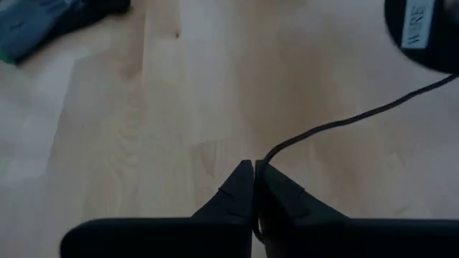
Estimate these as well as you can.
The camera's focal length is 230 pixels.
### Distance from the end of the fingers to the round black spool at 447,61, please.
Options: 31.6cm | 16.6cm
16.6cm

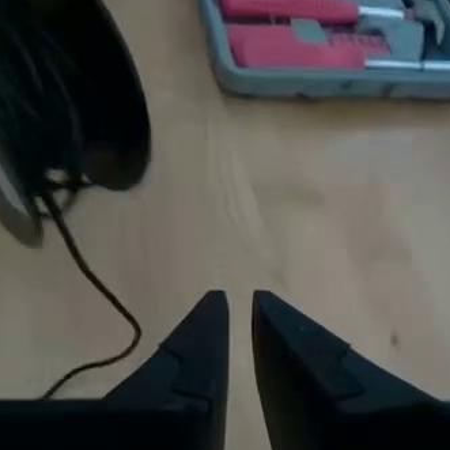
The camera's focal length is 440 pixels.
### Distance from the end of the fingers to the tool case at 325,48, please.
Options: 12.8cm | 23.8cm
23.8cm

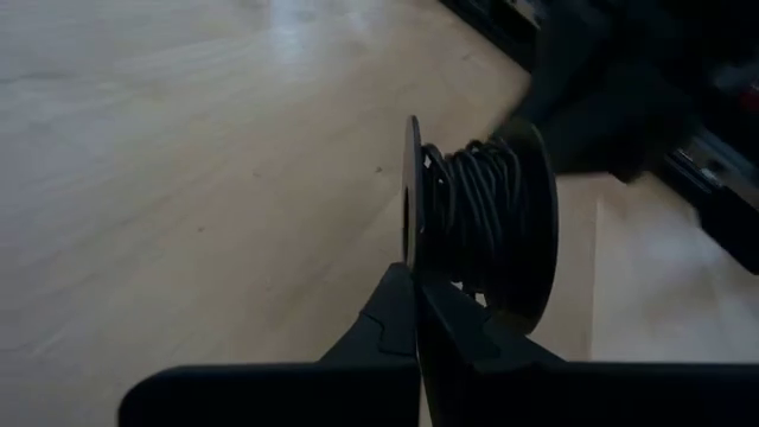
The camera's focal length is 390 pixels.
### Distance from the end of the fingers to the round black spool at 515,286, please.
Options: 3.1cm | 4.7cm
3.1cm

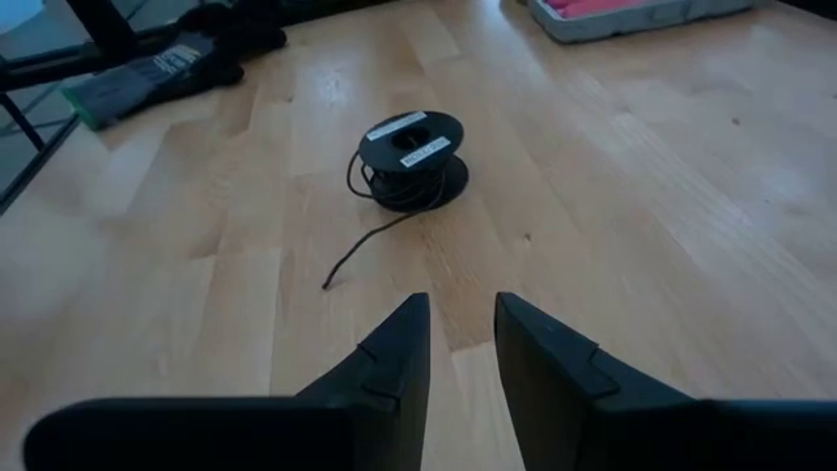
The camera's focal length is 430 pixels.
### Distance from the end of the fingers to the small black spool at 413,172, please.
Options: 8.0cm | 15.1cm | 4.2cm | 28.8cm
15.1cm

